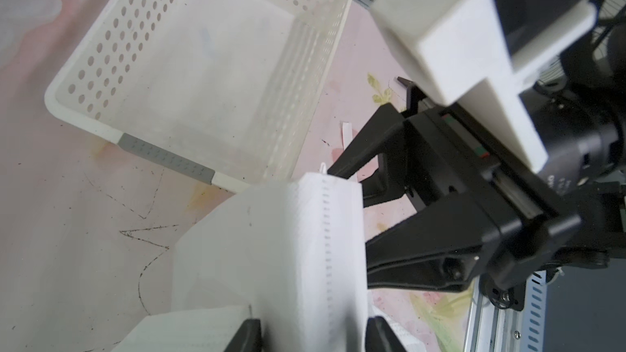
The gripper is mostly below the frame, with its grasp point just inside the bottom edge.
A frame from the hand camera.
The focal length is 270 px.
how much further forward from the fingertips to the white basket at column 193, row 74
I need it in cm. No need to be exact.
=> 30 cm
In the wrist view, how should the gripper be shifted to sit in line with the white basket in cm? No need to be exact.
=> Left 15 cm, up 4 cm
